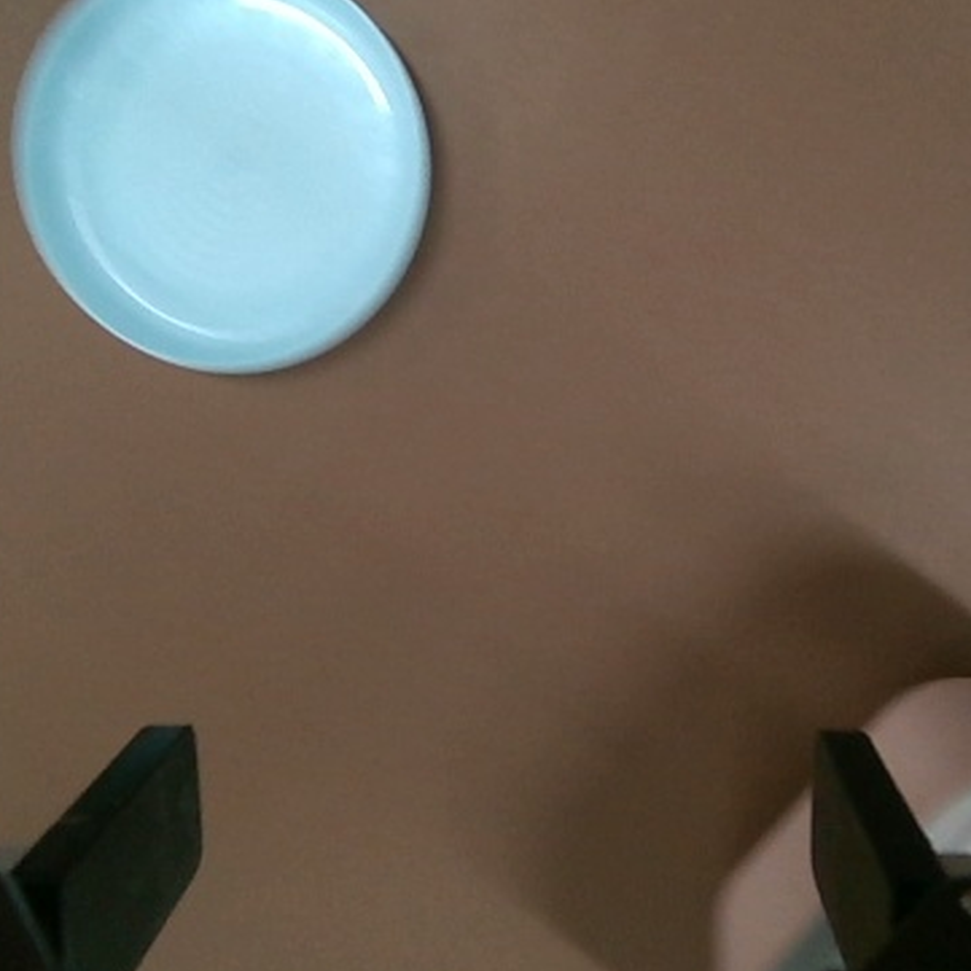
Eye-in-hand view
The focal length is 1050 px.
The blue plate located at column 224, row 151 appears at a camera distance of 19 inches.
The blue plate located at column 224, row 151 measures 7 inches across.
